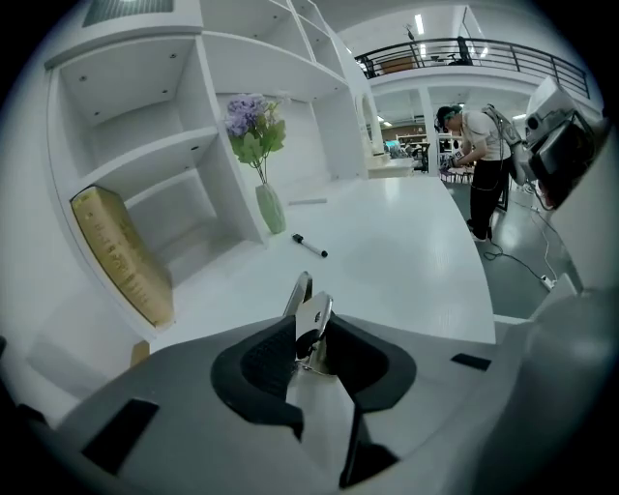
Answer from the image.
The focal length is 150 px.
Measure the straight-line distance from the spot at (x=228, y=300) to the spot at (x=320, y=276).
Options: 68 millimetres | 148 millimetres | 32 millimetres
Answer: 148 millimetres
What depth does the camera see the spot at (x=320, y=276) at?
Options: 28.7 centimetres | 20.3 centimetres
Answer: 20.3 centimetres
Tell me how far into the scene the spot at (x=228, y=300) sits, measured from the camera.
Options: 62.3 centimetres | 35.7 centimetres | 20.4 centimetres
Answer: 20.4 centimetres
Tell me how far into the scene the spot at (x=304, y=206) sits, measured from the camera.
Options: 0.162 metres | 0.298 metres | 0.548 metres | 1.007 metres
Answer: 0.548 metres
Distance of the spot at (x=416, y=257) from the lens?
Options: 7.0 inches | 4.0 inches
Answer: 7.0 inches
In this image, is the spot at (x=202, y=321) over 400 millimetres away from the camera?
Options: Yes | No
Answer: No
